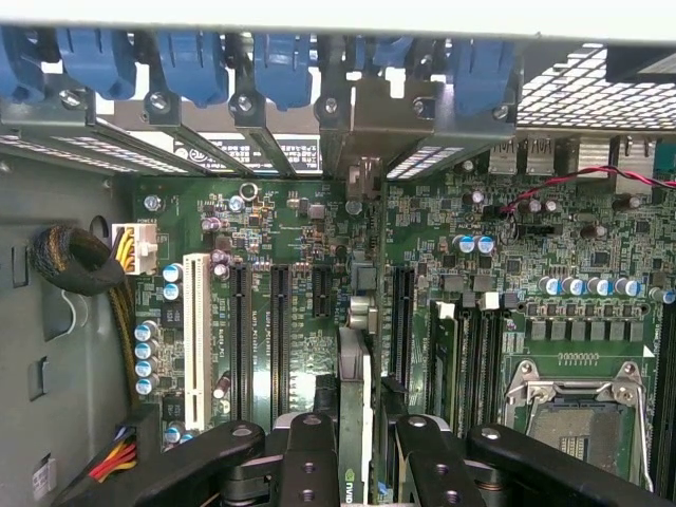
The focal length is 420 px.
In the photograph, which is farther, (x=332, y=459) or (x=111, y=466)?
(x=111, y=466)

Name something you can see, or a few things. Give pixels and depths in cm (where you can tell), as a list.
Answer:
- gpu [354,385]: 14.4 cm
- silver end bracket [364,174]
- motherboard [508,286]: 21.4 cm
- processor socket [576,407]: 21.9 cm

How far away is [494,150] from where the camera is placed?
0.192 metres

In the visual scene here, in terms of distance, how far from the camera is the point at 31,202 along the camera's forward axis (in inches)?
5.75

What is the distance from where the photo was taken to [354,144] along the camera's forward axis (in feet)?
0.378

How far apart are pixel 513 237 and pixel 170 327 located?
18.0cm

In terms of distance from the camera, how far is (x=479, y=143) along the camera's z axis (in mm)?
107

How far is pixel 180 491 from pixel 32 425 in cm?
10.7

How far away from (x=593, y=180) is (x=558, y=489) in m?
0.159

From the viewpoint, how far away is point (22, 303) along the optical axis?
14.4 cm

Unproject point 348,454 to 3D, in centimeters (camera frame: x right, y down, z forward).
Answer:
(0.4, 6.9, 14.5)

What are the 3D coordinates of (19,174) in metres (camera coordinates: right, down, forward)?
(-0.108, -0.029, 0.140)

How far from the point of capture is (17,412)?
143 mm

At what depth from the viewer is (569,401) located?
21.9cm

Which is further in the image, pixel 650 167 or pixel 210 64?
pixel 650 167

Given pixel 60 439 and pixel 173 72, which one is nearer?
pixel 173 72

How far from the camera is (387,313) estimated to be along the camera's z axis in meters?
0.212

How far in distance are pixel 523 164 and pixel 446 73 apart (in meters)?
0.119
